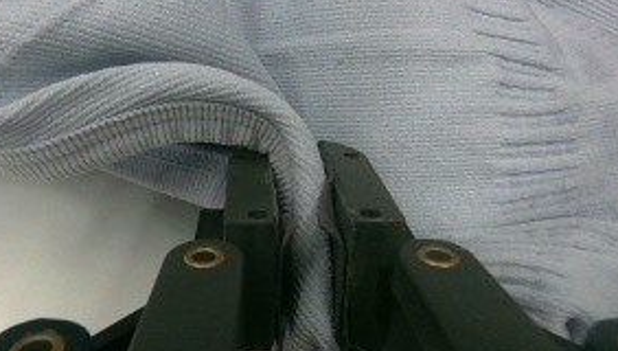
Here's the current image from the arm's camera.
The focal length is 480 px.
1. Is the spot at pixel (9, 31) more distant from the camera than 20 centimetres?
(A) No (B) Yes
A
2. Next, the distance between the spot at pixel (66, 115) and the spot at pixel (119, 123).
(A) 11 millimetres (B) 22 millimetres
A
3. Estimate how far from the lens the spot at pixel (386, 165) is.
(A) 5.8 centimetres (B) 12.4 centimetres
B
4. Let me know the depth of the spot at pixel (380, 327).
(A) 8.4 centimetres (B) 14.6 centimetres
A
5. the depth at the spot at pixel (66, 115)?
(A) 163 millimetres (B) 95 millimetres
B
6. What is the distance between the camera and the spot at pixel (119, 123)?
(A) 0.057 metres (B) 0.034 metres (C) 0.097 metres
C
